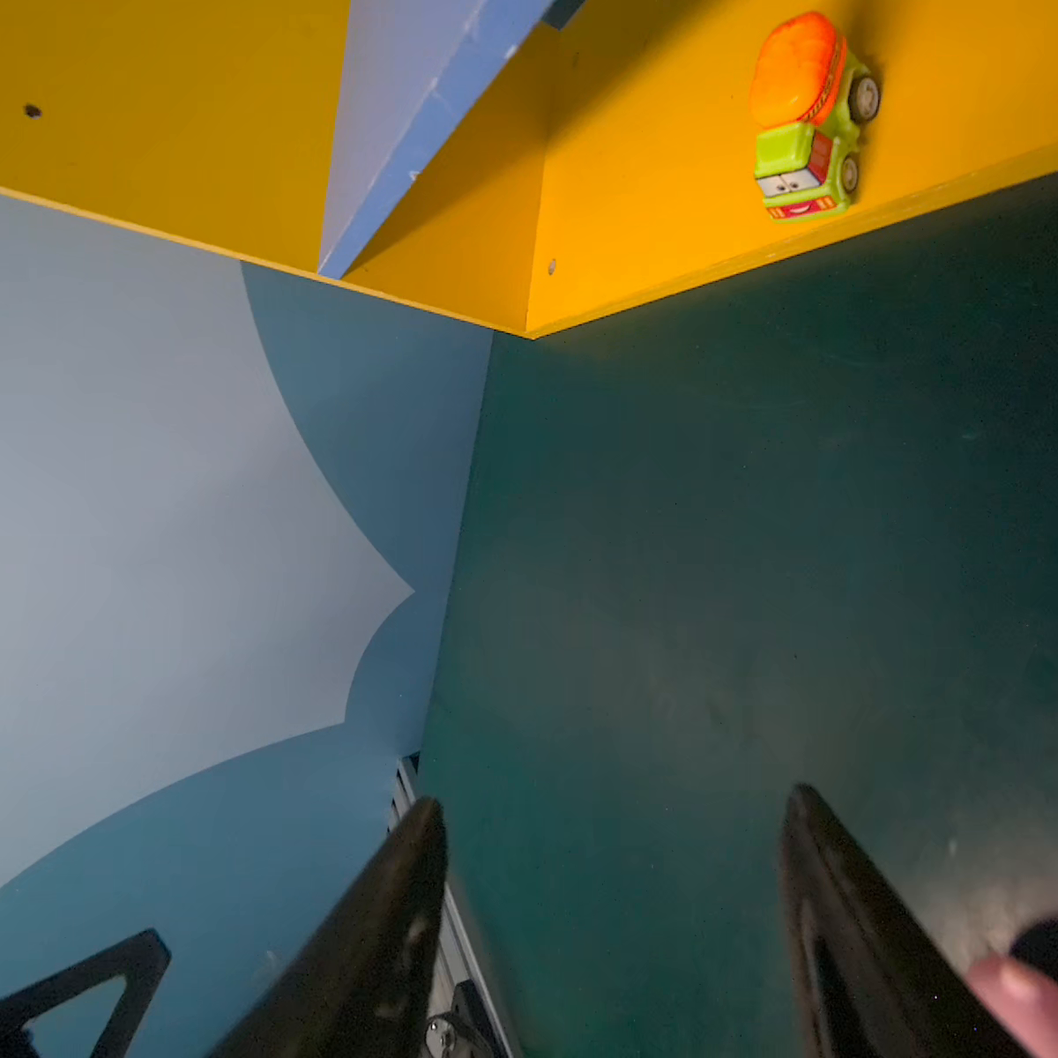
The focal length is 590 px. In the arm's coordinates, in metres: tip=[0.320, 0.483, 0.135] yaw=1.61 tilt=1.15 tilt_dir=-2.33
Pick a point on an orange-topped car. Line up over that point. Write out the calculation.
Orange-topped car: pixel (813, 85)
Where the gripper would land: (978, 767)
Gap right in the picture ~ 0.000 m
Gap up in the picture ~ 0.183 m
Picture right, in the arm's axes = (cos(yaw), sin(yaw)) = (cos(1.61), sin(1.61)) = (-0.039, 0.999)
Picture up, in the arm's axes = (-sin(yaw), cos(yaw)) = (-0.999, -0.039)
Move = gap right * picture right + gap up * picture up = 0.000 * (-0.039, 0.999) + 0.183 * (-0.999, -0.039) = (-0.183, -0.007) m
New position = tip + move = (0.320, 0.483) + (-0.183, -0.007) = (0.137, 0.476) m
Distance to move = sqrt((-0.183)**2 + (-0.007)**2) = 0.183 m
Already lined up (within 0.02 m)? 0.183 >= 0.02, so no
